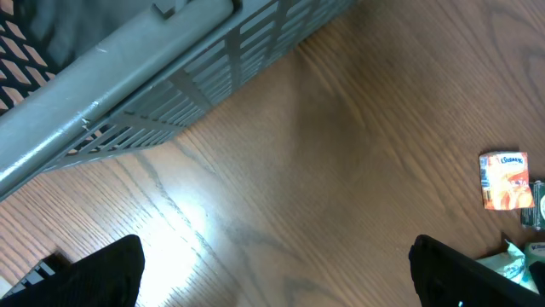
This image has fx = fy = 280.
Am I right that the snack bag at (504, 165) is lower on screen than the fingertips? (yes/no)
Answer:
No.
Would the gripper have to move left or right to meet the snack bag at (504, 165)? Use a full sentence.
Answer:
From the hand's current position, the snack bag at (504, 165) is to the right.
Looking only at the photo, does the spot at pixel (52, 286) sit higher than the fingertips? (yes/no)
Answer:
No.
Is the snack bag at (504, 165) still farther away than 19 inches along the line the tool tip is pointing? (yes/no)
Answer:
no
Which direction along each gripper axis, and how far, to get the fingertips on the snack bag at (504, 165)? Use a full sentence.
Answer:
The fingertips will meet the snack bag at (504, 165) after a gripper-frame move of 11.7 inches right, 3.8 inches down and 9.5 inches forward.
